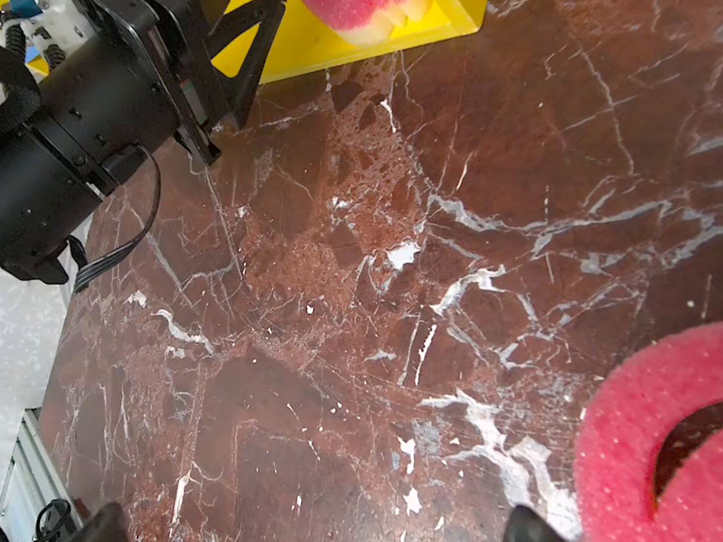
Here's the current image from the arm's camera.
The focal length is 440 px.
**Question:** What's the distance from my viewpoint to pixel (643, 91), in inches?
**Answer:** ~8.2 inches.

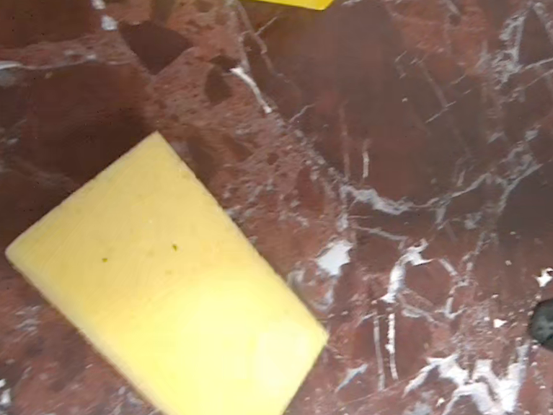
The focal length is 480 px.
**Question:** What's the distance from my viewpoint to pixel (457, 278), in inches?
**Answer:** ~11.1 inches.

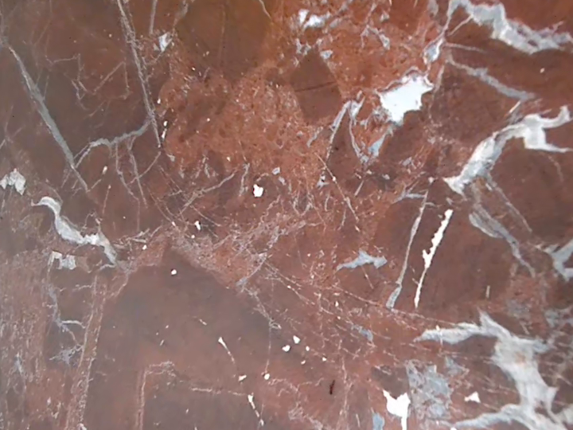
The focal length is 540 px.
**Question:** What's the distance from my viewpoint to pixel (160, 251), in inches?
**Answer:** ~11.2 inches.

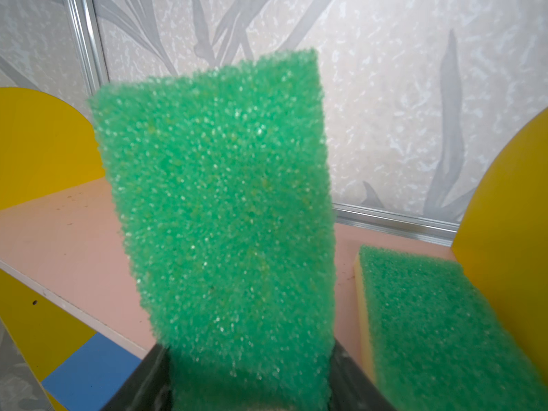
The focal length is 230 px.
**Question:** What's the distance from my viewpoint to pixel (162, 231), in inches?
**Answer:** ~2.7 inches.

